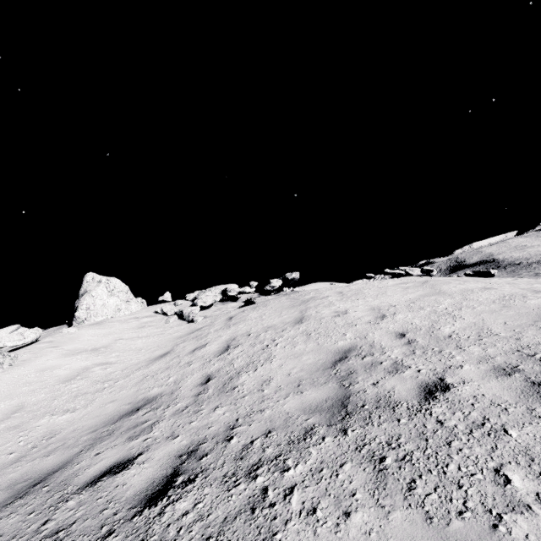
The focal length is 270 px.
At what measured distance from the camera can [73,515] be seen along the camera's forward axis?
108 inches

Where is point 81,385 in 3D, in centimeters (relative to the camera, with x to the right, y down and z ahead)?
(-474, 287, 679)

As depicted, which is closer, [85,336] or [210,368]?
[210,368]

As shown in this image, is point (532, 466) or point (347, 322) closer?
point (532, 466)

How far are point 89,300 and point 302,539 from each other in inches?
526

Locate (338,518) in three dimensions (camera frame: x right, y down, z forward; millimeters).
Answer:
(495, 1804, 1967)

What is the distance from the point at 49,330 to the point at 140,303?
16.4 feet

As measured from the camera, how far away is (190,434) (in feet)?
12.5

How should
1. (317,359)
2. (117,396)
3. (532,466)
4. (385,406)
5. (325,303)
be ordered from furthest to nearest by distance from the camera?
(325,303) > (117,396) > (317,359) > (385,406) > (532,466)

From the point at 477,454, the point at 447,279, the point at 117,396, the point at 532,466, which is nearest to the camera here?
the point at 532,466

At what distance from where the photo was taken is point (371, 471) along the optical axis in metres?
2.32

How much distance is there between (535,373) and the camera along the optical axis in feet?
10.5

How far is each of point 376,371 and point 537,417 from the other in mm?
1979

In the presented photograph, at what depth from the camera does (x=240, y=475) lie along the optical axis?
2.70 meters

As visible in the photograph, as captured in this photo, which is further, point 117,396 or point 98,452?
point 117,396

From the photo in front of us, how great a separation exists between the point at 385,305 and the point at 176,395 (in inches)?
231

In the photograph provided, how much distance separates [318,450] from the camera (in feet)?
9.10

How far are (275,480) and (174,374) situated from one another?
450cm

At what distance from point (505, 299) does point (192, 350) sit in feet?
25.8

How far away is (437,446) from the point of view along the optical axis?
2402 mm

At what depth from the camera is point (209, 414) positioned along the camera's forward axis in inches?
169

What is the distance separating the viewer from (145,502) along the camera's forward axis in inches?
105

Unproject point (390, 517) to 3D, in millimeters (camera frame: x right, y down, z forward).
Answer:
(833, 1710, 1871)
